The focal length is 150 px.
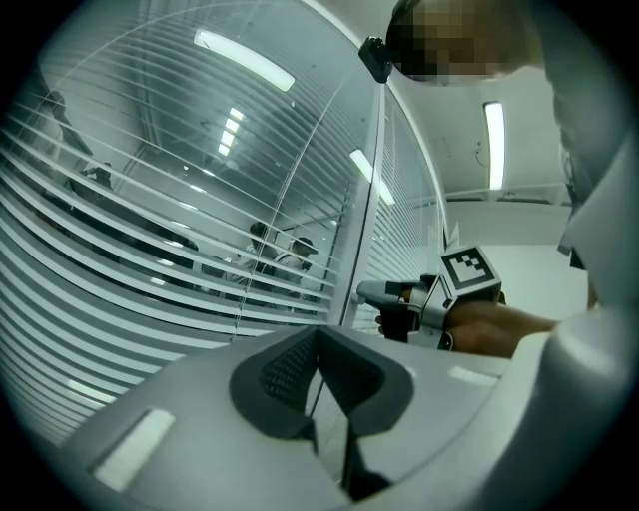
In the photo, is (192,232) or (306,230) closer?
(192,232)

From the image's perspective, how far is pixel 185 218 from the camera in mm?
122

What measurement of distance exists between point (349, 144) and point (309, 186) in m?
0.21

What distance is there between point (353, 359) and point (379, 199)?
0.42 m

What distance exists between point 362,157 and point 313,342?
0.42 meters

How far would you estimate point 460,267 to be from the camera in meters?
0.14

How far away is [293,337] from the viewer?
0.272ft

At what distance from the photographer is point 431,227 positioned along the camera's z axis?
95.0cm

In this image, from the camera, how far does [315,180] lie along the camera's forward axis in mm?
243

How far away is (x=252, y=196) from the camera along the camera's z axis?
17.2cm

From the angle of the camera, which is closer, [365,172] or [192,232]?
[192,232]

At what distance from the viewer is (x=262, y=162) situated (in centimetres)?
17.8

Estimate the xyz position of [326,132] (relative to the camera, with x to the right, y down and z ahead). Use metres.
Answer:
(0.014, -0.250, 0.258)

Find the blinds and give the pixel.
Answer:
(151, 260)

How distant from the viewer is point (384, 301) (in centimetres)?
19.4

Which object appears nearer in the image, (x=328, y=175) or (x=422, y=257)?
(x=328, y=175)

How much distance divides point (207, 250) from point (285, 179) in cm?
14.1

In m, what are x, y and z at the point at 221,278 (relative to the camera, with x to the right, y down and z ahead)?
(-0.111, 0.028, 0.151)
